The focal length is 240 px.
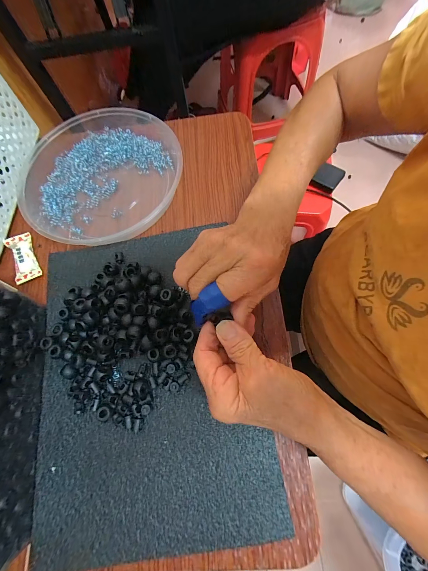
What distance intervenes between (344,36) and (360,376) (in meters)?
1.745

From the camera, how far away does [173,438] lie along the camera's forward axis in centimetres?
24.7

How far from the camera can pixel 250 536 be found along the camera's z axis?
214 mm

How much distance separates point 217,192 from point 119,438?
33.3 cm

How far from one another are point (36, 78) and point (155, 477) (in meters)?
0.911

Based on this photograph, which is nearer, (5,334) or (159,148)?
(5,334)

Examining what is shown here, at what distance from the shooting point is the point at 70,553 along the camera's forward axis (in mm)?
222

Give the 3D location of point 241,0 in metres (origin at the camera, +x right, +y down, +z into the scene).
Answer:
(0.066, -0.684, 0.568)

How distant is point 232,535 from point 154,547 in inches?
2.89

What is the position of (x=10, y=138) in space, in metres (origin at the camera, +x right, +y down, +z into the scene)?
(-0.303, -0.218, 0.352)

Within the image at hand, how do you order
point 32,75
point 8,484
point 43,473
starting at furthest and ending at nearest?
point 32,75
point 43,473
point 8,484

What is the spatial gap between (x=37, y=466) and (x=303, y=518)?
273 millimetres

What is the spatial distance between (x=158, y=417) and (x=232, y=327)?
0.471 ft

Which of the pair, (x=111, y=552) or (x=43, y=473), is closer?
(x=111, y=552)

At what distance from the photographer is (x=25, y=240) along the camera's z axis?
0.339 metres

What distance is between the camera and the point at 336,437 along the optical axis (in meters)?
0.167

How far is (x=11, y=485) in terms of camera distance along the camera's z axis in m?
0.222

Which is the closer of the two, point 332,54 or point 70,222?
point 70,222

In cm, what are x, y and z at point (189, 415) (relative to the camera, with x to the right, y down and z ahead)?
(-2.6, 13.9, 25.2)

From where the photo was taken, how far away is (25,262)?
323mm

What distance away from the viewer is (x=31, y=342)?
277mm

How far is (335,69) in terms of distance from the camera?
0.847 feet

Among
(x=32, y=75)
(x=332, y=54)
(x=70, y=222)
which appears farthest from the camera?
(x=332, y=54)
